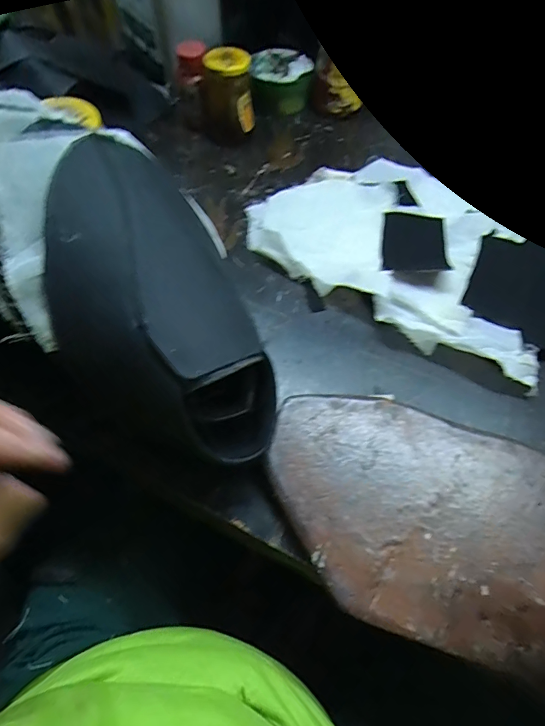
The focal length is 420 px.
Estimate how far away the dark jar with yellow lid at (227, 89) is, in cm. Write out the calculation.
Opposite edges: (223, 45), (230, 143)
Real size: about 13.1 cm
Size in the image = sqrt((230 - 223)^2 + (143 - 45)^2) = 98 px
Depth = focal length * real size / size in the image = 420 * 13.1 / 98 = 56.1 cm
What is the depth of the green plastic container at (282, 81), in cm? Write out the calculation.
Opposite edges: (282, 48), (282, 115)
Real size: about 10.2 cm
Size in the image = 115 - 48 = 67 px
Depth = focal length * real size / size in the image = 420 * 10.2 / 67 = 63.9 cm
